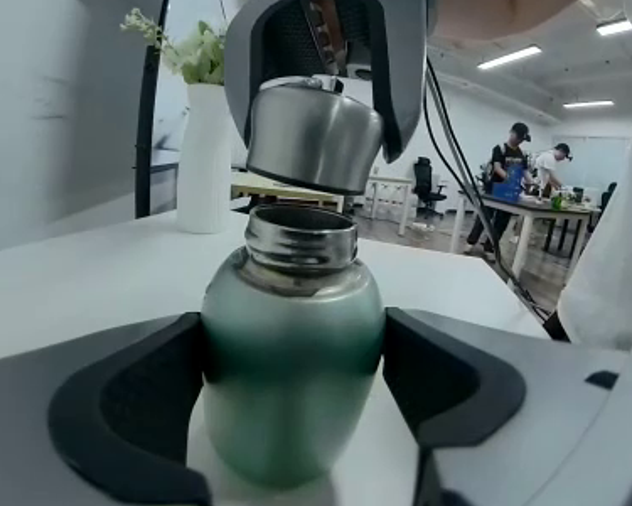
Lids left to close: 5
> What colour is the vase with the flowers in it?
The vase is white.
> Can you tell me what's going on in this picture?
A gripper holds a bottle upright over a white table while another gripper holds its lid just above the open neck, with a vase of flowers and two people working at a table in the background.
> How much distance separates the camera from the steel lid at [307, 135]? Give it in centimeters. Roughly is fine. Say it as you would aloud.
seven centimetres
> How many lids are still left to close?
5 lids
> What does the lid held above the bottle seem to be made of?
Shiny metal, likely steel
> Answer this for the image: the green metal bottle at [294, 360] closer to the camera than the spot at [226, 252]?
yes
